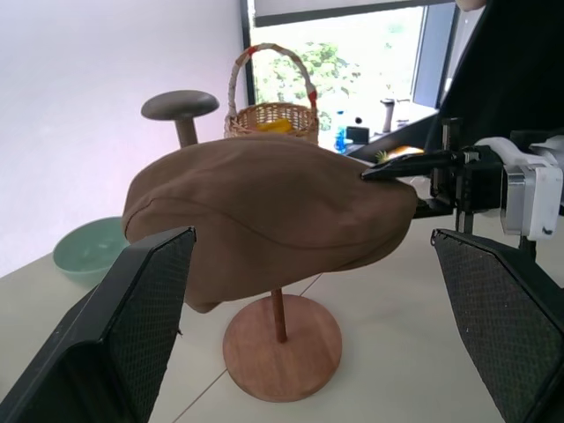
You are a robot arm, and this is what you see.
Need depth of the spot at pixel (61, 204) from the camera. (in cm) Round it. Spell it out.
sixty-eight centimetres
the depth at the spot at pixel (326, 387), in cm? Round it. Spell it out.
thirty-five centimetres
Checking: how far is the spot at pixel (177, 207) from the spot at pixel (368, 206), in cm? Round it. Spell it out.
fourteen centimetres
